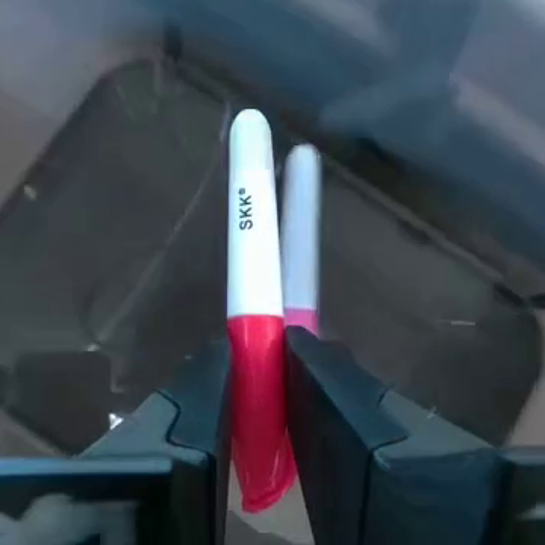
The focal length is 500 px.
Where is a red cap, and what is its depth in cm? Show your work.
Position in the image: (259, 394)
Opposite edges: (252, 317), (267, 507)
Size in the image = sqrt((267 - 252)^2 + (507 - 317)^2) = 191 px
True size: about 3.9 cm
Distance from the camera = focal length * true size / size in the image = 500 * 3.9 / 191 = 10.2 cm
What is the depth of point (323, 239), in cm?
16.2
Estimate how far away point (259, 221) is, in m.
0.12
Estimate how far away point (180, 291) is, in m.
0.16
